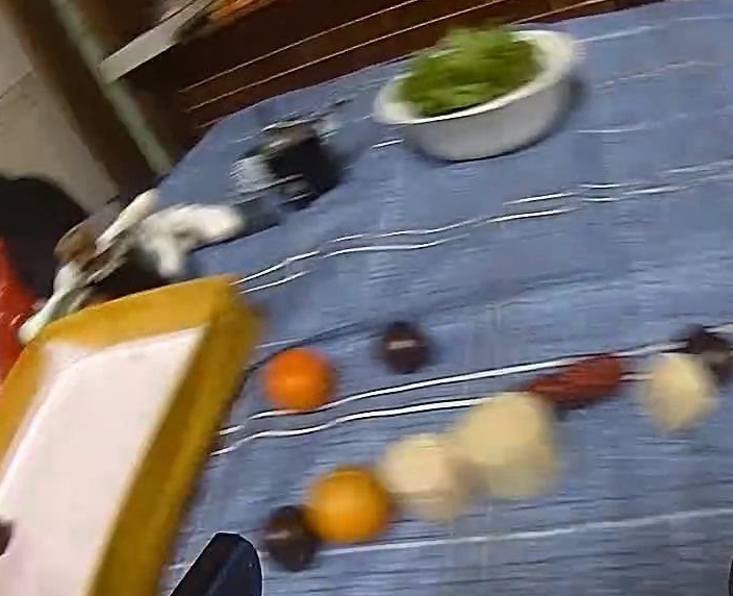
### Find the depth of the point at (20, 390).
Roughly 45.9 centimeters

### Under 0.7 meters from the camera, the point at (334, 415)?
Yes

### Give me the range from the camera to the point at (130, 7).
Roughly 141.7 centimeters

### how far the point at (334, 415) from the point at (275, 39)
Roughly 110.6 centimeters

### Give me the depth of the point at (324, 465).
Roughly 28.9 centimeters

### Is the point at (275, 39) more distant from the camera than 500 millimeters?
Yes

